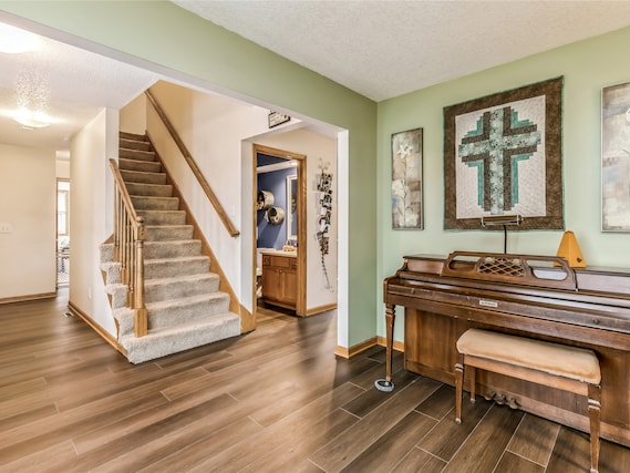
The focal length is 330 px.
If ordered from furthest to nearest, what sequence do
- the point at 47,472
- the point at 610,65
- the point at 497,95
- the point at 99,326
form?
the point at 99,326 > the point at 497,95 > the point at 610,65 > the point at 47,472

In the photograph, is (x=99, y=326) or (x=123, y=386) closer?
(x=123, y=386)

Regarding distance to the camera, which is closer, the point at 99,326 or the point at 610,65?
the point at 610,65

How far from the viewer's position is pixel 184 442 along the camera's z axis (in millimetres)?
1875

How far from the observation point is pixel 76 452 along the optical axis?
5.94 feet

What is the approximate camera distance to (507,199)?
245cm

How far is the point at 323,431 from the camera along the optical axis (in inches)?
76.9

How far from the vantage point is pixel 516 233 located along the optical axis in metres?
2.45

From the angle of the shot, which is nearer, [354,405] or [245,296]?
[354,405]

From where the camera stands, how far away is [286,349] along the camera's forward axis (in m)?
3.24

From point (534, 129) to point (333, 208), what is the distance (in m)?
2.86

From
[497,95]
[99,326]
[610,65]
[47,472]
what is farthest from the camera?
[99,326]

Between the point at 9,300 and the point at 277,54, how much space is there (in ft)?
18.8

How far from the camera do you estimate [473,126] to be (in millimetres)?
2618

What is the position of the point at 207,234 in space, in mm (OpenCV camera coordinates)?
(-1382, -27, 4345)

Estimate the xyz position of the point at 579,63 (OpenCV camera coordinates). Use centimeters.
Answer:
(178, -116, 217)

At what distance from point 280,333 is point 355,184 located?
1860 mm

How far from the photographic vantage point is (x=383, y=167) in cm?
330

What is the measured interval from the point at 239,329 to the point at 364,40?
300cm

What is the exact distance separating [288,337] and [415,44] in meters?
2.93

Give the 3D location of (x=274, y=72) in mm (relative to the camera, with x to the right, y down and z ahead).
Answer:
(-296, -1197, 2439)

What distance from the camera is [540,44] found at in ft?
7.31

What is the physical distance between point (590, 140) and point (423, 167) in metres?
1.18
